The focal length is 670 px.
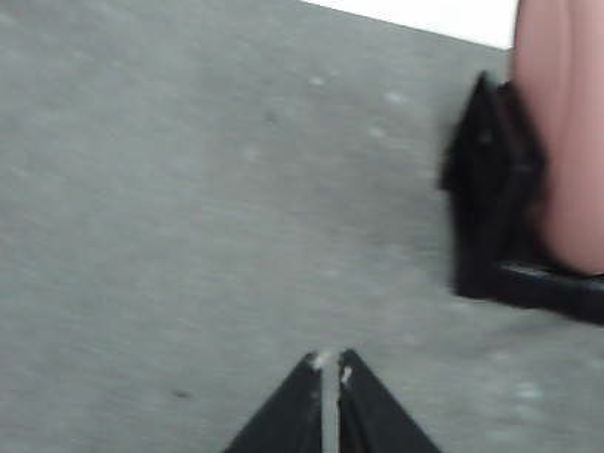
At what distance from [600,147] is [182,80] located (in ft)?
0.997

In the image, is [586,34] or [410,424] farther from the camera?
[586,34]

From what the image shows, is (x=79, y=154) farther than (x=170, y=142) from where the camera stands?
No

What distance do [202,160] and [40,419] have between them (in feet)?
0.638

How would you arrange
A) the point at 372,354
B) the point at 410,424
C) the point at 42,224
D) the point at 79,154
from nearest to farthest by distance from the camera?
1. the point at 410,424
2. the point at 372,354
3. the point at 42,224
4. the point at 79,154

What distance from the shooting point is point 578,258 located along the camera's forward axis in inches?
12.33

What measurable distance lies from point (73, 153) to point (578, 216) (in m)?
0.263

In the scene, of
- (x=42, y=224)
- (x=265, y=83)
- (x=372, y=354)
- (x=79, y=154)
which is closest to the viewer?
(x=372, y=354)

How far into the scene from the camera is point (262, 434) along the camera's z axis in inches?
3.65

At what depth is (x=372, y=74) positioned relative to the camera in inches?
22.46

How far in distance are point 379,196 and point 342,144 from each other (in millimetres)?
62

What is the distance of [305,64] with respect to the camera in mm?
558

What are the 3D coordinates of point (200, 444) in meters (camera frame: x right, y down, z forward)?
(-0.036, 0.077, 0.241)

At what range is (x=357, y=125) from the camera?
481 mm

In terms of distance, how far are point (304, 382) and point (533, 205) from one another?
23.7 centimetres

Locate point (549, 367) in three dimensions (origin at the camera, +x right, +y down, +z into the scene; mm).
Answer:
(116, 66, 312)

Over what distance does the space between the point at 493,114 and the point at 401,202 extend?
8.2 cm

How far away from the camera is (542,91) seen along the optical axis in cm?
32.0

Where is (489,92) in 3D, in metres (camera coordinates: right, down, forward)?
(0.106, -0.076, 0.375)

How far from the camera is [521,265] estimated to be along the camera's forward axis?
33.6cm

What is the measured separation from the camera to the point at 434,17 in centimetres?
69.7

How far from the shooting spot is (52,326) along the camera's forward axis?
0.891 feet

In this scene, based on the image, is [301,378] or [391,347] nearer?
[301,378]
